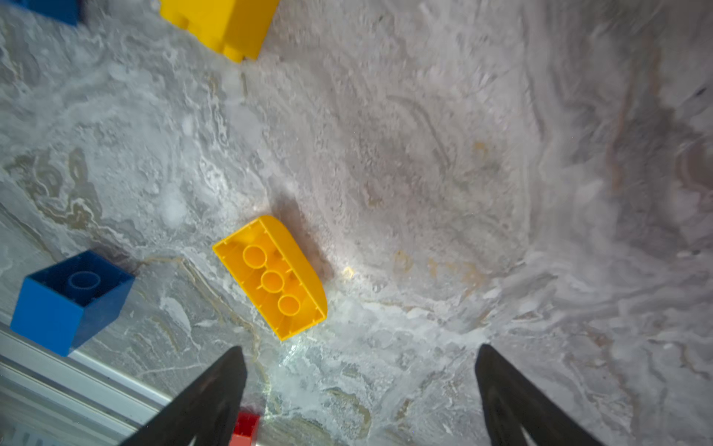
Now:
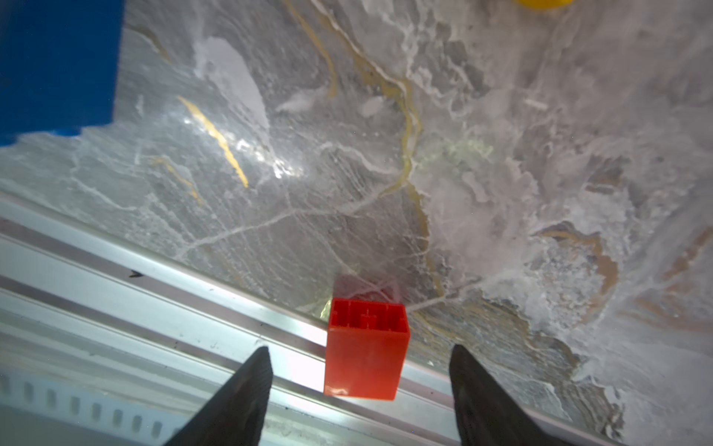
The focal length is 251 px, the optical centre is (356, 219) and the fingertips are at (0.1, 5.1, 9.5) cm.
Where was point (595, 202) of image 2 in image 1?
[349, 380]
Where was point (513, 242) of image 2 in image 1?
[312, 392]
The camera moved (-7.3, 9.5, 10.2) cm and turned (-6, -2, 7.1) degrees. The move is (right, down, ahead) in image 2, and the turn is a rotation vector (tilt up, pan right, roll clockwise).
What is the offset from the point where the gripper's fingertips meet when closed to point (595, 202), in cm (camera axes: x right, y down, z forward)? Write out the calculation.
Match in image 1: (349, 380)
Lens distortion: small
With the camera's turn undone = (349, 380) rotated by (6, 2, -7.1) degrees = (375, 344)
Disparity in x = 375 - 595 = -220 px
Pixels from centre = 375 - 356 = 19 px
Depth = (focal length * move right - pixels from centre * move ahead) / disparity = (251 * (-7.3) - 19 * 10.2) / (-220) = (-1832.3 - 193.8) / (-220) = -2026.1 / (-220) = 9.2 cm
Right of the camera = (x - centre x) * depth / focal length = (595 - 356) * 9.2 / 251 = 8.8 cm
Down from the camera = (y - centre y) * depth / focal length = (202 - 219) * 9.2 / 251 = -0.6 cm
From the fingertips = (right, down, depth) - fingertips = (8.8, -0.6, 9.2) - (0.1, 5.1, 9.5) = (8.7, -5.7, -0.3) cm
If I closed now, would that point be between the fingertips? no
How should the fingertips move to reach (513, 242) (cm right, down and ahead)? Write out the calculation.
Match in image 1: (312, 392)
Lens distortion: small
With the camera's turn undone = (312, 392) rotated by (6, 2, -7.1) degrees = (342, 358)
Disparity in x = 342 - 513 = -171 px
Pixels from centre = 342 - 356 = -14 px
Depth = (focal length * move right - pixels from centre * move ahead) / disparity = (251 * (-7.3) - (-14) * 10.2) / (-171) = (-1832.3 - (-142.8)) / (-171) = -1689.5 / (-171) = 9.9 cm
Right of the camera = (x - centre x) * depth / focal length = (513 - 356) * 9.9 / 251 = 6.2 cm
Down from the camera = (y - centre y) * depth / focal length = (242 - 219) * 9.9 / 251 = 0.9 cm
From the fingertips = (right, down, depth) - fingertips = (6.2, 0.9, 9.9) - (0.1, 5.1, 9.5) = (6.1, -4.2, 0.4) cm
If I closed now, would that point be between the fingertips? no
